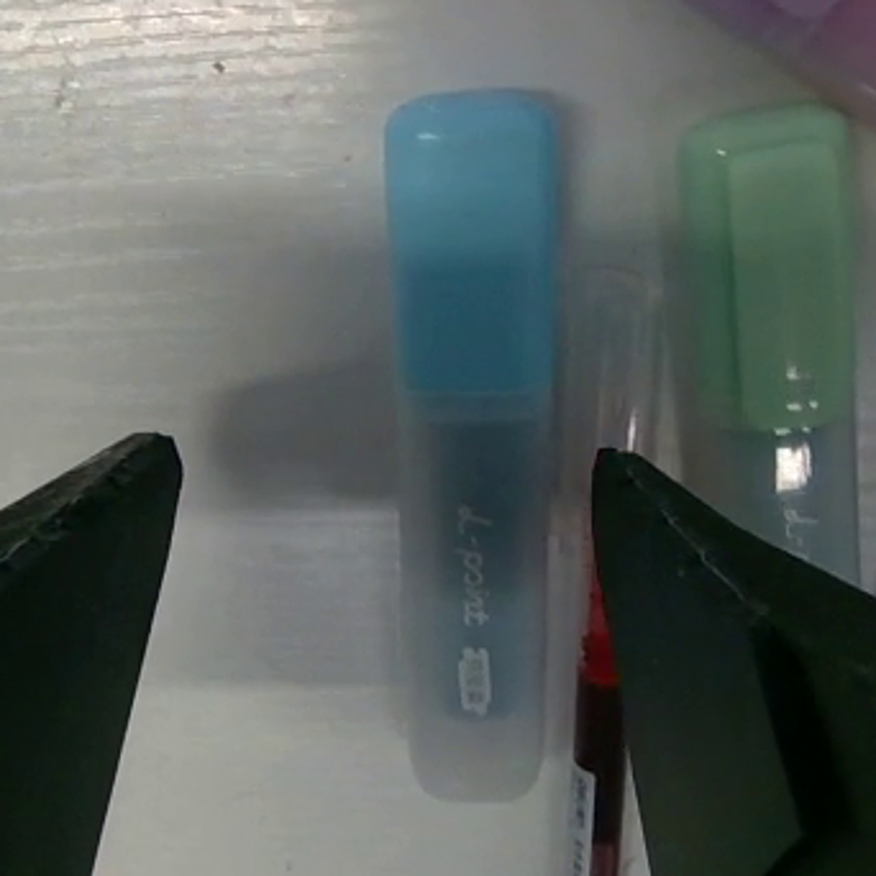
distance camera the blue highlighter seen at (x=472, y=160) 138mm
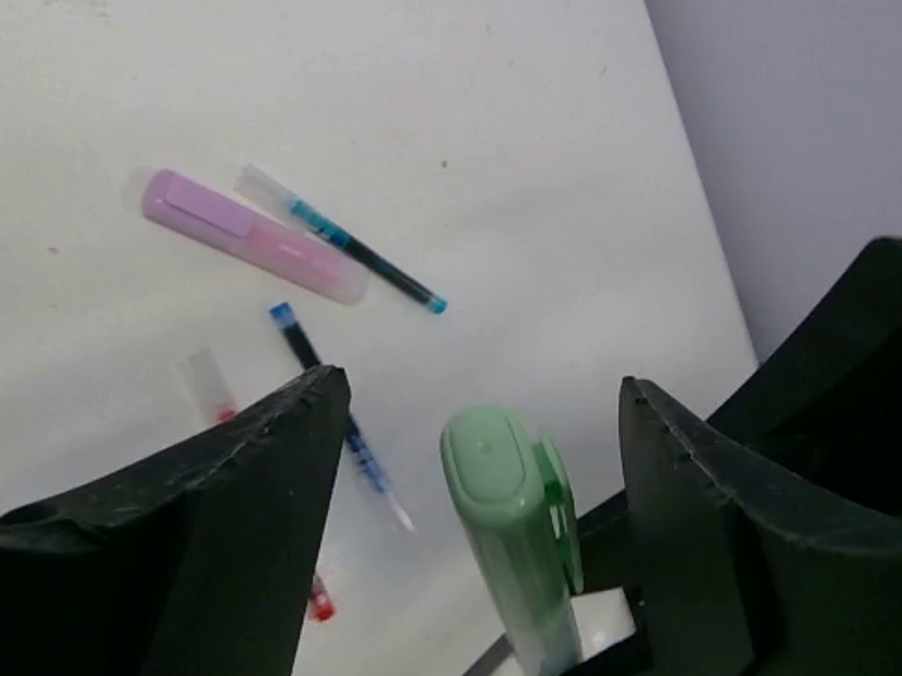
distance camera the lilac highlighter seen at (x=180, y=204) 319mm
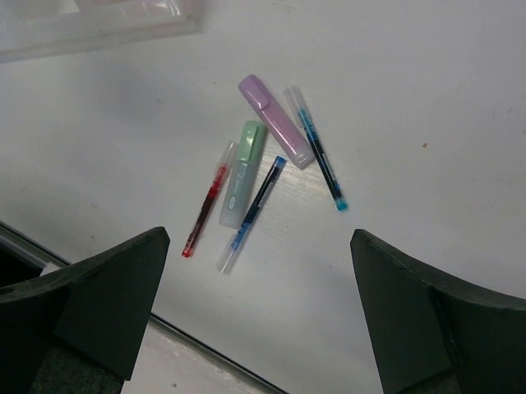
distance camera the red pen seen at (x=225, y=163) 362mm
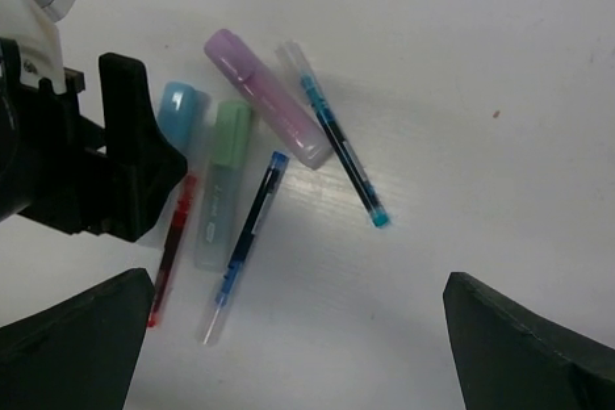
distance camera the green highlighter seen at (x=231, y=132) 351mm
